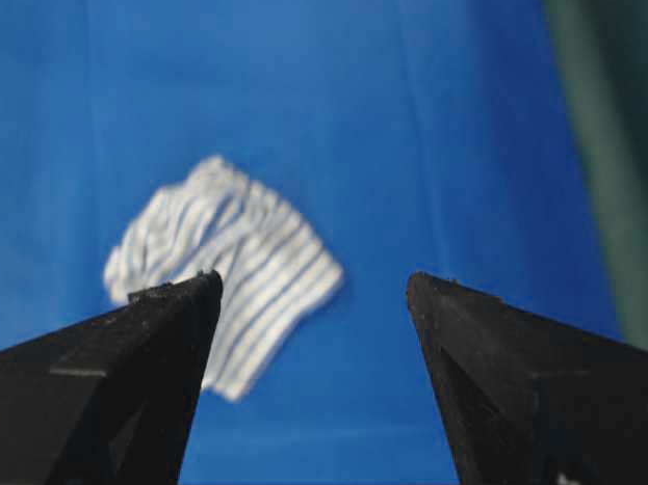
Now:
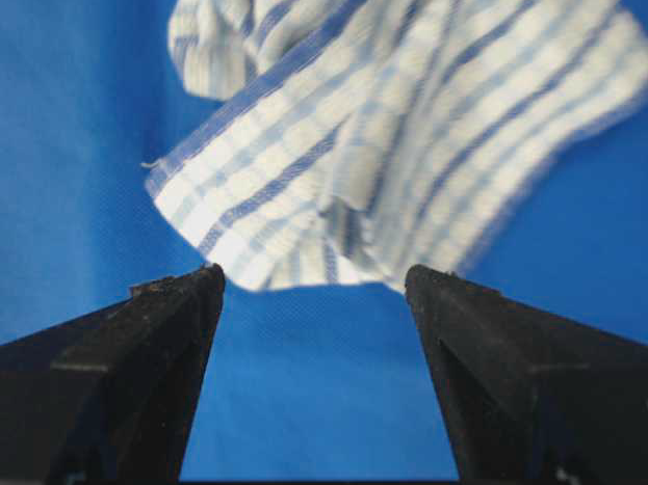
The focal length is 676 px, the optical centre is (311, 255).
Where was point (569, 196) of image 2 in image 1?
[306, 340]
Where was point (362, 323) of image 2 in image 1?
[205, 411]
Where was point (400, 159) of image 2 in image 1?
[218, 327]
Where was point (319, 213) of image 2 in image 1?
hidden
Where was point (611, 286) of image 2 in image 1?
[330, 383]
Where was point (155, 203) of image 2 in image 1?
hidden
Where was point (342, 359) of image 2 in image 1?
[196, 431]
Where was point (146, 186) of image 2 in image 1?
hidden
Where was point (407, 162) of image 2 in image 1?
[222, 328]
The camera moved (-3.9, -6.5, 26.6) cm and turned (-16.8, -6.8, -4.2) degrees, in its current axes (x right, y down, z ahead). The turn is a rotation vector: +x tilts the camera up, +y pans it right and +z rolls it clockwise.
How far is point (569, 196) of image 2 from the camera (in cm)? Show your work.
Match in image 1: (306, 340)
Lens distortion: small
With the camera's turn undone = (306, 340) rotated by (16.8, 6.8, 4.2) degrees = (388, 143)
Parallax in x = 388 - 569 = -181 px
Pixels from centre = 388 - 311 = 77 px
Depth = (focal length * move right - pixels from centre * move ahead) / parallax = (676 * (-3.9) - 77 * 26.6) / (-181) = (-2636.4 - 2048.2) / (-181) = -4684.6 / (-181) = 25.9 cm
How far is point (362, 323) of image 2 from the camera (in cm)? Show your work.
Match in image 1: (205, 411)
Lens distortion: small
With the camera's turn undone = (205, 411) rotated by (16.8, 6.8, 4.2) degrees = (284, 204)
Parallax in y = 204 - 323 = -119 px
Pixels from centre = 204 - 255 = -51 px
Depth = (focal length * move down - pixels from centre * move ahead) / parallax = (676 * (-6.5) - (-51) * 26.6) / (-119) = (-4394 - (-1356.6)) / (-119) = -3037.4 / (-119) = 25.5 cm
